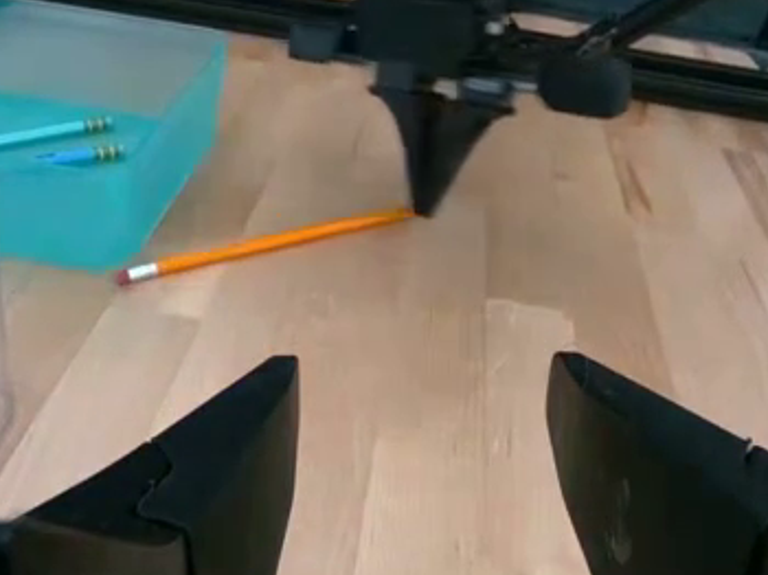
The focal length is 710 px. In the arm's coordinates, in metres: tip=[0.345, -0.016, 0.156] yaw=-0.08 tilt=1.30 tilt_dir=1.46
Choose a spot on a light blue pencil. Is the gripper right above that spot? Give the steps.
Light blue pencil: at (91, 126)
Spot straight below the gripper: below the image
Offset right in the image ≈ -0.168 m
Offset up in the image ≈ 0.350 m
Image right, in the arm's axes = (cos(yaw), sin(yaw)) = (cos(-0.08), sin(-0.08)) = (0.997, -0.080)
Image up, in the arm's axes = (-sin(yaw), cos(yaw)) = (0.080, 0.997)
Move = offset right × image right + offset up × image up = -0.168 × (0.997, -0.080) + 0.350 × (0.080, 0.997) = (-0.139, 0.362) m
Target = tip + move = (0.345, -0.016) + (-0.139, 0.362) = (0.206, 0.346) m
Length of the move = √((-0.139)² + 0.362²) = 0.388 m
Lined up (within 0.02 m)? 0.388 ≥ 0.02, so no
